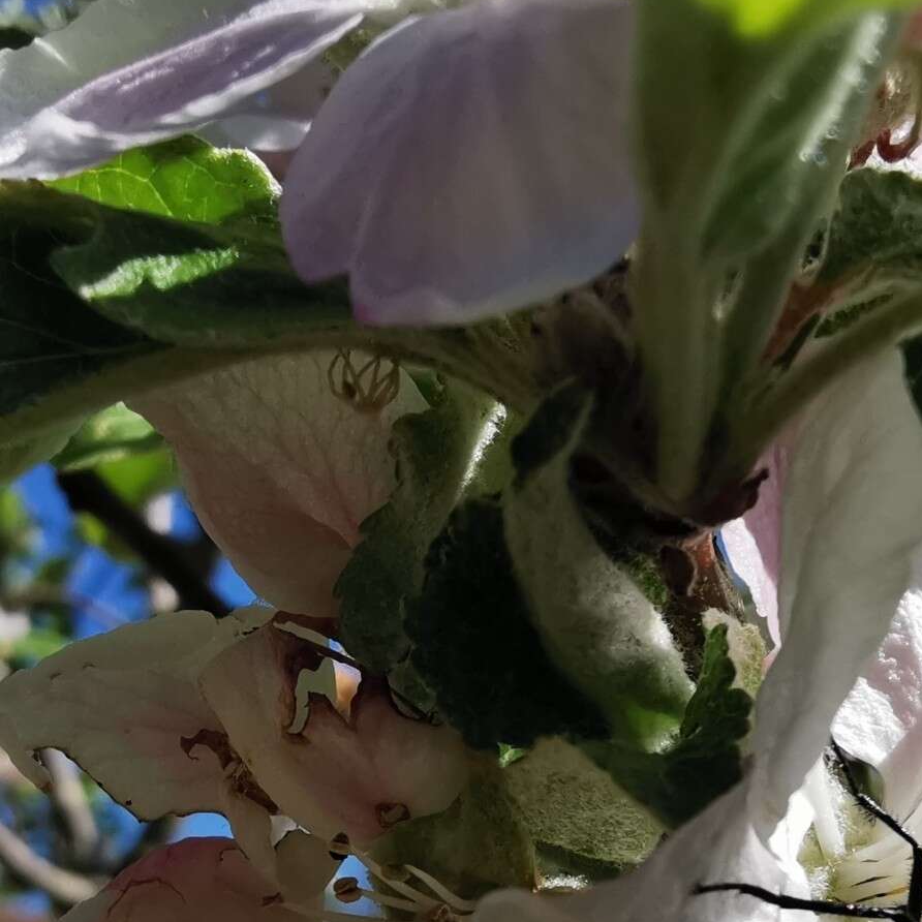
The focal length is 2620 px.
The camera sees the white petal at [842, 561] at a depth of 108mm.
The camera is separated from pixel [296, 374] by 123mm.
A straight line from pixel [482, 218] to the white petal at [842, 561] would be 21mm long.
